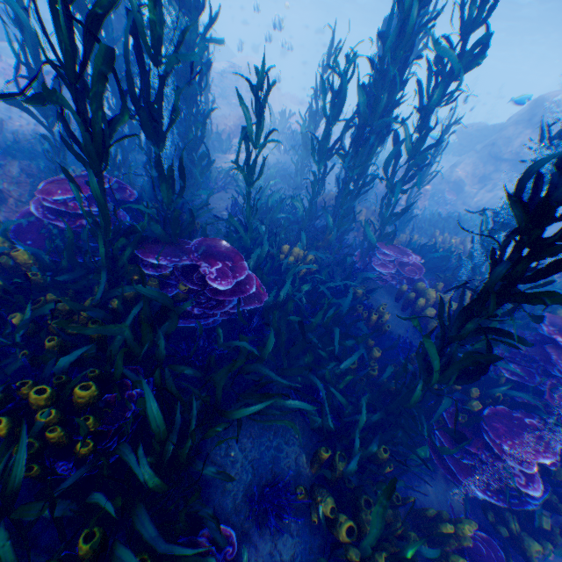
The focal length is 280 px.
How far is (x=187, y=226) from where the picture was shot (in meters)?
4.49

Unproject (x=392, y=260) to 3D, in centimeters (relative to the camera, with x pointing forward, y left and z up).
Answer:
(672, -266, 49)

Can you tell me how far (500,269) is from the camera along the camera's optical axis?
2.43 meters

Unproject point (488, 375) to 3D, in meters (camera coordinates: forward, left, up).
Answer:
(4.65, -3.44, -1.56)

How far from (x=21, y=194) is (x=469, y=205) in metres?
17.0

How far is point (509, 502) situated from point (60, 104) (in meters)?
6.38

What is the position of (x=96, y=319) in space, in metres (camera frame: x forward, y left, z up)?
(3.33, 2.19, -0.45)

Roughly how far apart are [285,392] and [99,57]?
414 centimetres

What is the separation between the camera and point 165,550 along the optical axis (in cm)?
201

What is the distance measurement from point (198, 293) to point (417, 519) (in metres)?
4.14

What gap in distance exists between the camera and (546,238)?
2236 mm

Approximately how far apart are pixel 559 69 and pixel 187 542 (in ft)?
265

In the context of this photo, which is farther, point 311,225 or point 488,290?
point 311,225

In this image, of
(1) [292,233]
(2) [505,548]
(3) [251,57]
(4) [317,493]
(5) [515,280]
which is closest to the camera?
(5) [515,280]

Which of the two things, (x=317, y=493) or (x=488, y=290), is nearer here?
(x=488, y=290)

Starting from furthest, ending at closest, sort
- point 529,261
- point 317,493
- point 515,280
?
point 317,493 > point 515,280 > point 529,261

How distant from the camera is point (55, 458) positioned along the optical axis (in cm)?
242

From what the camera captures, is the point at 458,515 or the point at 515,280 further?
the point at 458,515

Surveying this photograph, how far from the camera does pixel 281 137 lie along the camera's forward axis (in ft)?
44.9

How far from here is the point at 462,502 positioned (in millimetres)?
4000

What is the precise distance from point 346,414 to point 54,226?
200 inches

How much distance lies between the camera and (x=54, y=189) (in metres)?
3.87

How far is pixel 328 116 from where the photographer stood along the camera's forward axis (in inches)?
230
